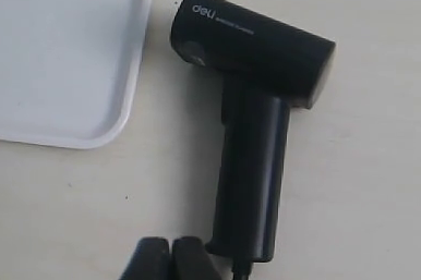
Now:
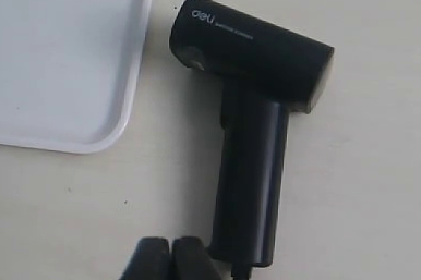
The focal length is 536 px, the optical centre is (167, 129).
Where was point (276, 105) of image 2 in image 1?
[277, 100]
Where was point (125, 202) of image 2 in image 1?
[126, 197]
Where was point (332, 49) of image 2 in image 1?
[333, 44]
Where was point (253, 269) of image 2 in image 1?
[254, 265]
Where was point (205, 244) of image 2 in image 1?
[205, 241]
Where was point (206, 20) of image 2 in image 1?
[207, 15]
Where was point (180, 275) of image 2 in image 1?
on the gripper
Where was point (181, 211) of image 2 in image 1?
[182, 207]
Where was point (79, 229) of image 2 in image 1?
[79, 224]
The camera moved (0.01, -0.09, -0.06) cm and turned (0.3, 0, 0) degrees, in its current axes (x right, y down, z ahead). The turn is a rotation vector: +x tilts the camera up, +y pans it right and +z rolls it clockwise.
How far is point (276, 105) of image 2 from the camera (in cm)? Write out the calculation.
Same point in image 1: (277, 100)
Lens distortion: small
Without the rotation = (277, 100) rotated by (-0.3, 0, 0) degrees = (277, 103)
Disparity in y = 103 - 105 = -2 px, too small to triangulate
Depth by eye ~ 32.9 cm
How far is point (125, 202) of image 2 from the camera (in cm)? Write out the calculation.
Same point in image 1: (126, 197)
Lens distortion: small
Without the rotation = (126, 197) rotated by (-0.3, 0, 0) degrees = (126, 200)
Disparity in y = 200 - 202 = -2 px, too small to triangulate
Depth by eye ~ 37.6 cm
